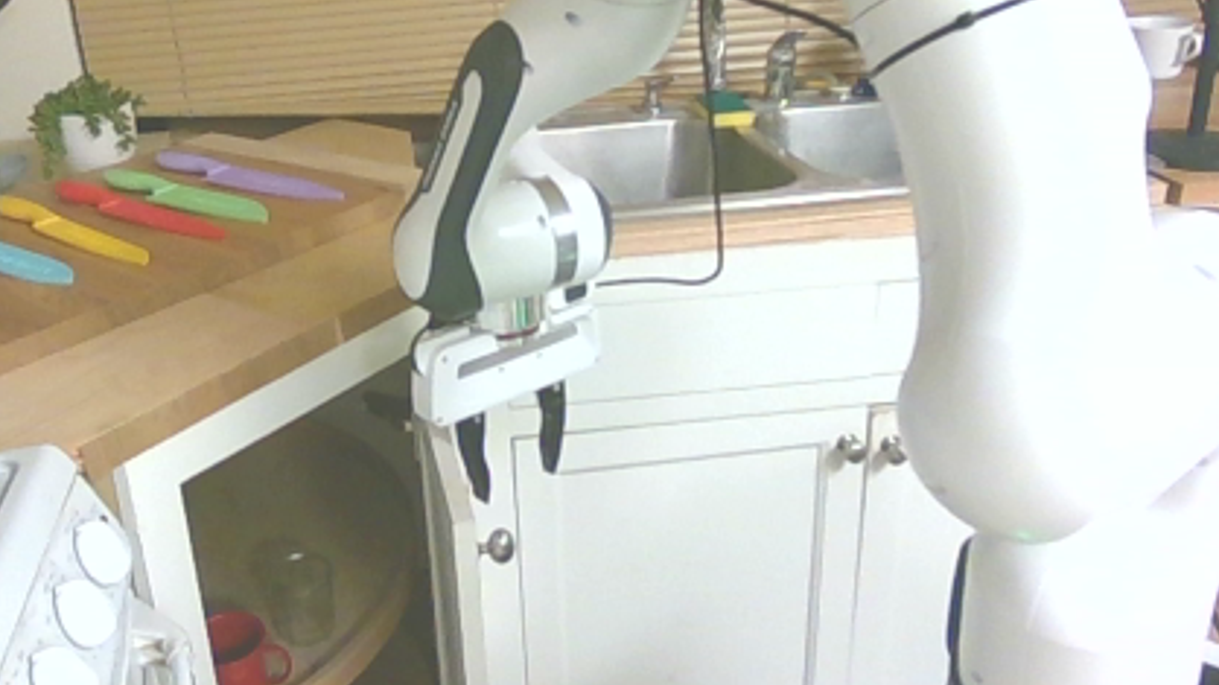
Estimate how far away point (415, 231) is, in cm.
88.4
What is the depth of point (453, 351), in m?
1.01
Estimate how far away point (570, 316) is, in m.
1.07
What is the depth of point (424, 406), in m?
1.02
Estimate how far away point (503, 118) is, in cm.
78.9
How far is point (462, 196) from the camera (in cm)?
83.3
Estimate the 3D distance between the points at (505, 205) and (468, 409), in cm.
22.4
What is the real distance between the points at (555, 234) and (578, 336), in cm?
21.4
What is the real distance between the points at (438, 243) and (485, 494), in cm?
31.8
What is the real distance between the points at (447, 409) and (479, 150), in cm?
30.1
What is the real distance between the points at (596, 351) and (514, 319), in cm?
13.0
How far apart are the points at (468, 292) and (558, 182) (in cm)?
12.5
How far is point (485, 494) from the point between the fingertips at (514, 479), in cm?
4.5
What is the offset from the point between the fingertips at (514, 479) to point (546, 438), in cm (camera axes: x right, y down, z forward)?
3.2, -3.8, 0.8
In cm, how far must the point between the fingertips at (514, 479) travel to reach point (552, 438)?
5.4
